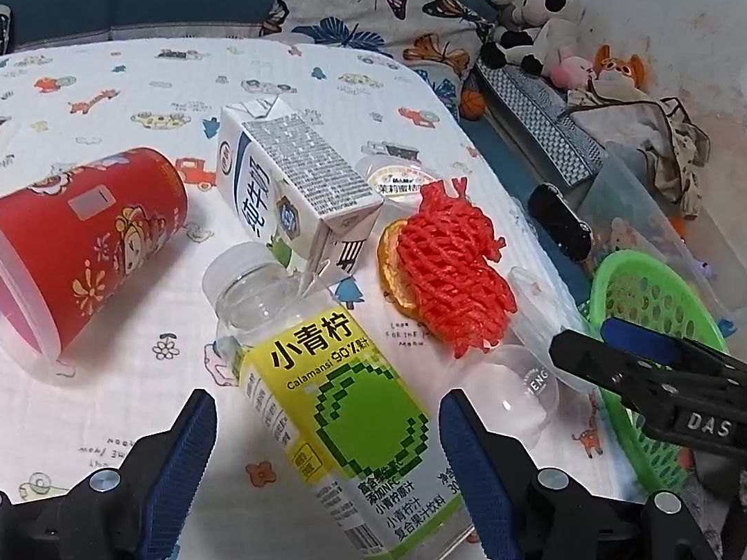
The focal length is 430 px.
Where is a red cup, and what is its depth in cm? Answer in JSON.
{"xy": [68, 247], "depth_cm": 14.8}
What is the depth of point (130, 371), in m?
0.190
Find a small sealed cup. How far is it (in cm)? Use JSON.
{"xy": [396, 175], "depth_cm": 33.0}
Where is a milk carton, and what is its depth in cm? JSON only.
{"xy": [290, 185], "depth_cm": 19.9}
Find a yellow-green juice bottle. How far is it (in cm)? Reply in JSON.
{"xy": [347, 434], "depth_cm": 15.3}
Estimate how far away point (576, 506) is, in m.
0.063
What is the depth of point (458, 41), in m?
1.026
